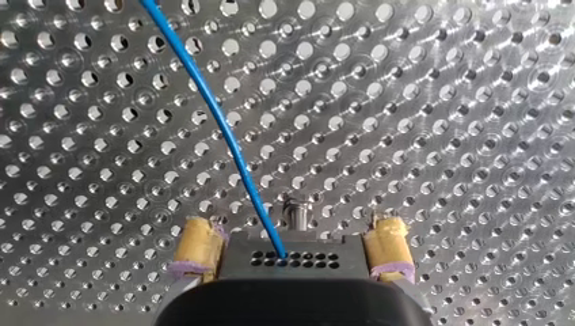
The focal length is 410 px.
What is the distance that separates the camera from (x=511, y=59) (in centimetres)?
22.0

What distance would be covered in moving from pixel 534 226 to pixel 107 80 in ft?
0.909

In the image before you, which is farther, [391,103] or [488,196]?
[488,196]

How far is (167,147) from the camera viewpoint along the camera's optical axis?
250mm

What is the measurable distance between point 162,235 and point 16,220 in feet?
0.316

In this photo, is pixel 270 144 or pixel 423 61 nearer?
pixel 423 61

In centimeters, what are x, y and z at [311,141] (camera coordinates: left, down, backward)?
(-1.3, -2.0, -24.4)

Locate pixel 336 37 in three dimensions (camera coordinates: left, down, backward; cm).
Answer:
(-2.5, -7.3, -21.7)

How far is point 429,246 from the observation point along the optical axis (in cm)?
27.5

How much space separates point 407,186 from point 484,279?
9.7 cm

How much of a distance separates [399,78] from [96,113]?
0.575 feet

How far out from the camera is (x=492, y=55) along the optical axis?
0.220 m

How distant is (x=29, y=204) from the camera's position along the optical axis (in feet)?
0.877

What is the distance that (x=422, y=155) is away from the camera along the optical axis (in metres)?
0.247

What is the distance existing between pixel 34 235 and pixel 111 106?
11.5 cm

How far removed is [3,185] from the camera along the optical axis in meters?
0.262

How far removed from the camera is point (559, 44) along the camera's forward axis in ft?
0.709

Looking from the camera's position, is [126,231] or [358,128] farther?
[126,231]

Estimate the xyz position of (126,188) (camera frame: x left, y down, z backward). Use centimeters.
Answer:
(10.4, 0.9, -26.2)

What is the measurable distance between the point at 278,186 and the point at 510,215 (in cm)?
15.0

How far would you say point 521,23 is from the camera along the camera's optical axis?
0.212m
